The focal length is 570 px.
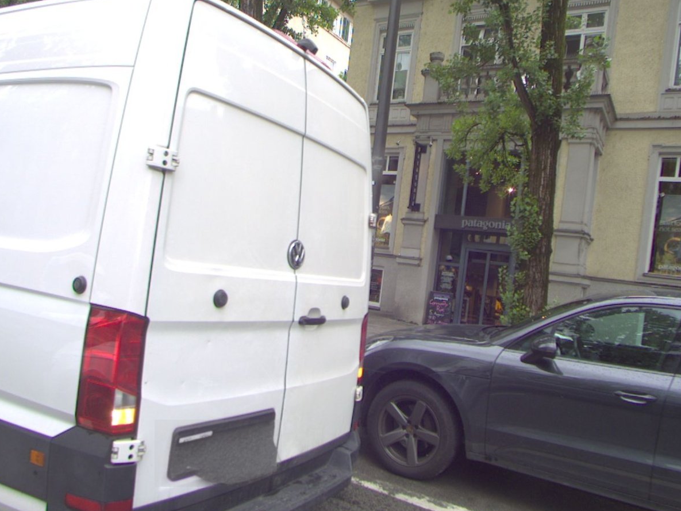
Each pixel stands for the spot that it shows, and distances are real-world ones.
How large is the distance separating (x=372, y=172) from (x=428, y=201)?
38.9 feet

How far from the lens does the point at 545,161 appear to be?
8.70 m

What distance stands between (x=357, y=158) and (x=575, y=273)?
11028mm

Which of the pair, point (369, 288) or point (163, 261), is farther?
point (369, 288)

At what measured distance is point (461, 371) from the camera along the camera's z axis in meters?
4.15

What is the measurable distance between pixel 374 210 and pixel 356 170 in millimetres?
251

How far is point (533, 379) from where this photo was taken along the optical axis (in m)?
3.90

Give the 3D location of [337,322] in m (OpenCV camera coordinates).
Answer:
(-0.02, 0.35, 3.05)

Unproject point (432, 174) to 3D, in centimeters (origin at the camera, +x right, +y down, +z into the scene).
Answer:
(242, -205, 1507)

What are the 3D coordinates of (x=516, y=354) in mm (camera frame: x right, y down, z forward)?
(1268, 689, 4062)

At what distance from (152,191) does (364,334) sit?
1.78m

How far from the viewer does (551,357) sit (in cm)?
381

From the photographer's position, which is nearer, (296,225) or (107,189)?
(107,189)

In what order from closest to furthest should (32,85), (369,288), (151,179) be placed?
(151,179) → (32,85) → (369,288)

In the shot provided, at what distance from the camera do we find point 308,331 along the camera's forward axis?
286 centimetres

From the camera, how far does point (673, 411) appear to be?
349cm

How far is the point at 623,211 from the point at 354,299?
42.4 ft

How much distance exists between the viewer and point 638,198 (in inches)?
550

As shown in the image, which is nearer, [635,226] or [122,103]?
[122,103]

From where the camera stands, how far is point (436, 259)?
15124 millimetres

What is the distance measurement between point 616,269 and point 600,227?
1.08m

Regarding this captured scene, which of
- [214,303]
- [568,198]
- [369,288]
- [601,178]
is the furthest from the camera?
[601,178]

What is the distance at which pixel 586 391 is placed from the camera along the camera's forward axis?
375 centimetres
